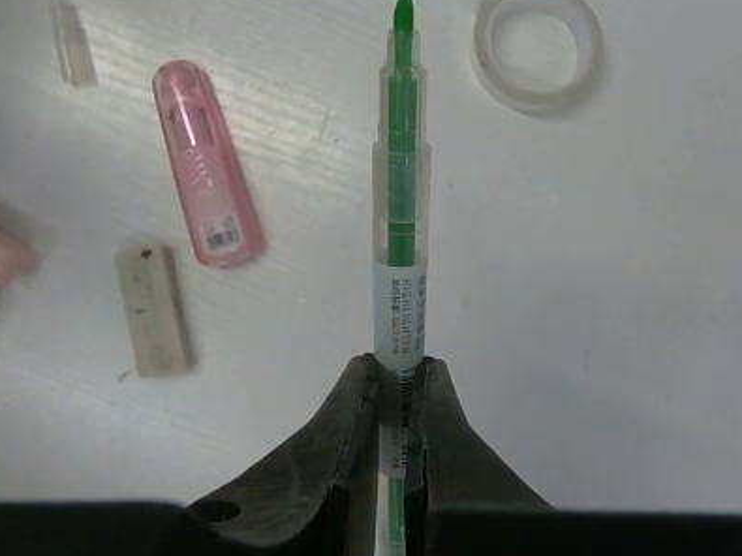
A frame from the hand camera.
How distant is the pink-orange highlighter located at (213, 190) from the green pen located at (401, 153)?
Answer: 8 in
